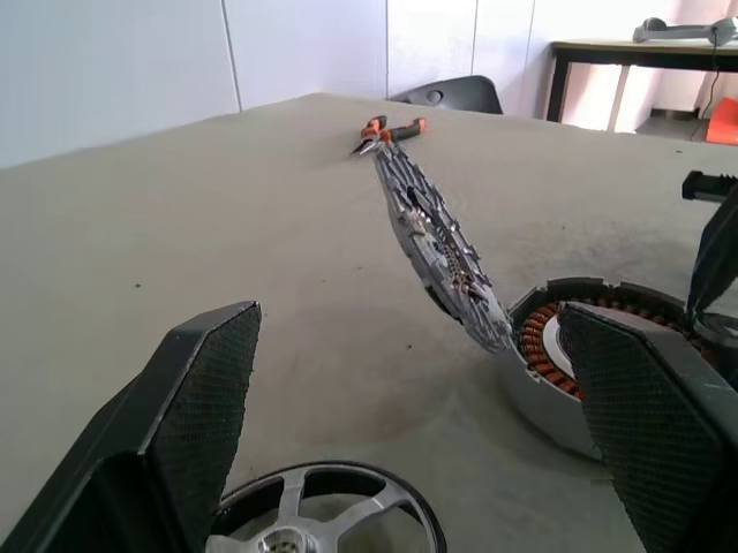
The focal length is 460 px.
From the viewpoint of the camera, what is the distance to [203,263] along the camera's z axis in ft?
1.057

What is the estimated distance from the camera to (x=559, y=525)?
0.500 feet

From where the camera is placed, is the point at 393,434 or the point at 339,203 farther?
the point at 339,203

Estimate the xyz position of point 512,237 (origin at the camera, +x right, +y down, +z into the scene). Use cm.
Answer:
(11.1, -3.1, 34.0)

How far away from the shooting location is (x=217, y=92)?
0.731 meters

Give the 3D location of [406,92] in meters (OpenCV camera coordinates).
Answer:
(0.098, -0.443, 1.067)

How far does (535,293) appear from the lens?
216 millimetres

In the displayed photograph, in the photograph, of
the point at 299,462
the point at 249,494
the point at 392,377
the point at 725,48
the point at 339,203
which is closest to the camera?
the point at 249,494

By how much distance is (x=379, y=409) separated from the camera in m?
0.203

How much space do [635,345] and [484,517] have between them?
4.24 inches

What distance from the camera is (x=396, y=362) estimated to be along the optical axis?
22.9 cm

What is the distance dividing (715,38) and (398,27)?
36.94 inches

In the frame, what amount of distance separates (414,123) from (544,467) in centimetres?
49.9

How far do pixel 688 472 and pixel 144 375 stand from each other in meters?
0.080

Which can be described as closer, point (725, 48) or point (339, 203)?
point (339, 203)

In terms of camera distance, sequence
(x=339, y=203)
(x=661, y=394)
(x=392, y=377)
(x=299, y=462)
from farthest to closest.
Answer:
(x=339, y=203)
(x=392, y=377)
(x=299, y=462)
(x=661, y=394)

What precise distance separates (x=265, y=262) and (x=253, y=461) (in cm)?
16.5

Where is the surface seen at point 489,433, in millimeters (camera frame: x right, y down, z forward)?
(52, 65, 188)

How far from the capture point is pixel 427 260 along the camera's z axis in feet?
0.495

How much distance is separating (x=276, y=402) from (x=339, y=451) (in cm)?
4.1

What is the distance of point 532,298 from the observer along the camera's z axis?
0.215 m

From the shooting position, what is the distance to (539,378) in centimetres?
17.3

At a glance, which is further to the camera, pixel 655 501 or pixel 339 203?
pixel 339 203
